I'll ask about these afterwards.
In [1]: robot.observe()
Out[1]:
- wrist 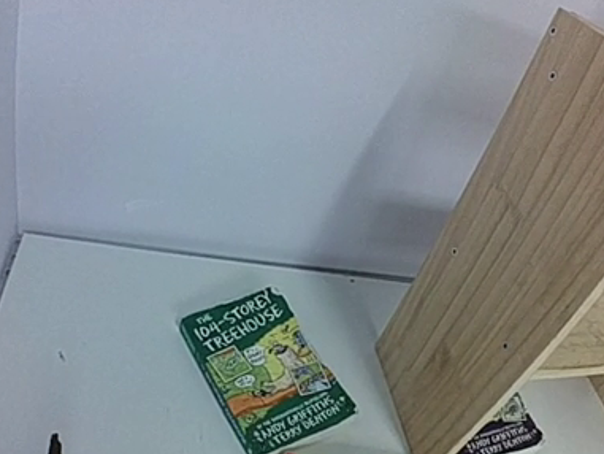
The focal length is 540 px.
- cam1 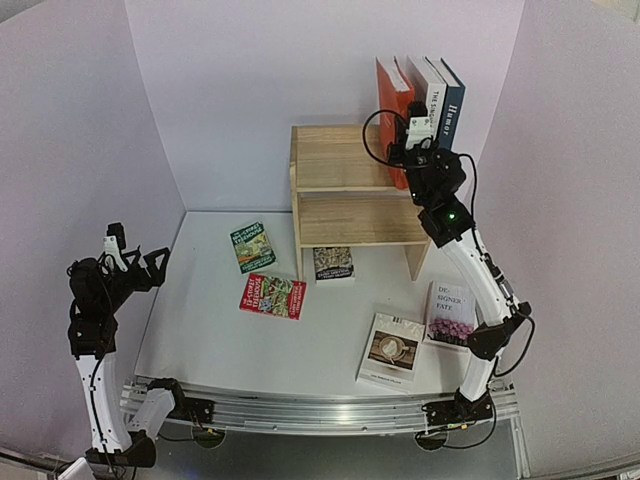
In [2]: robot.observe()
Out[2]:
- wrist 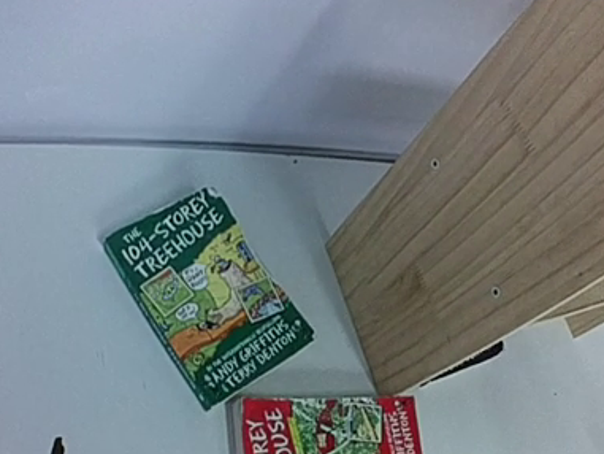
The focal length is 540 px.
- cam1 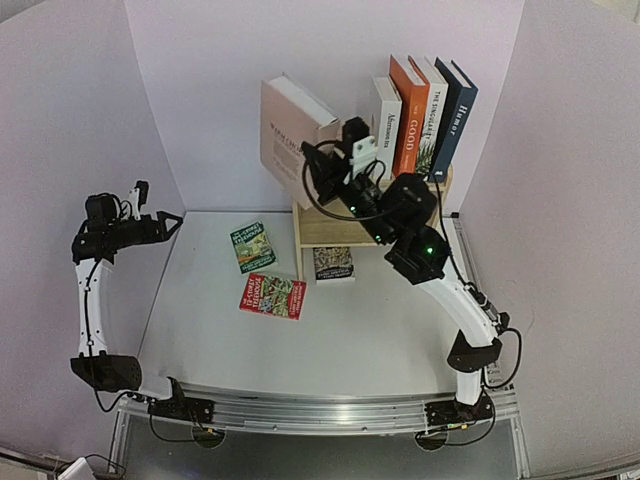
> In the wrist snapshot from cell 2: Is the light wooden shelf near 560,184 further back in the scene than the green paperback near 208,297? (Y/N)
N
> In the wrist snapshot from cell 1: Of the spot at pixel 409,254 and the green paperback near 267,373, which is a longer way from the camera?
the spot at pixel 409,254
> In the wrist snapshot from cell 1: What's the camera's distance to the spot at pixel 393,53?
around 62.4 cm
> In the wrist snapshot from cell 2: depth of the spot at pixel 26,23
around 44.5 cm
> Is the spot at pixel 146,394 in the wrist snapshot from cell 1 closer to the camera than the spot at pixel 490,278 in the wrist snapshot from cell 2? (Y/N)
N
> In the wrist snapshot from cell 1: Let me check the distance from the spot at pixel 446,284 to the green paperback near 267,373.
around 22.3 cm
